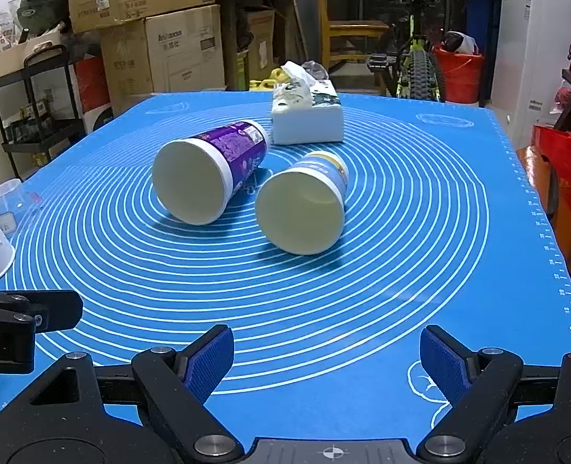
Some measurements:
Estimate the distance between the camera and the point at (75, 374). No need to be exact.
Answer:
About 0.08 m
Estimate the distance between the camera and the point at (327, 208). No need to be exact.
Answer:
About 0.28 m
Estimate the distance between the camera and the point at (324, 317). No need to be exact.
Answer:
About 0.25 m
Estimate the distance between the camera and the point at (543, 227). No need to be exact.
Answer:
About 0.31 m
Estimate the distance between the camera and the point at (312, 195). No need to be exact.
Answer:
About 0.28 m
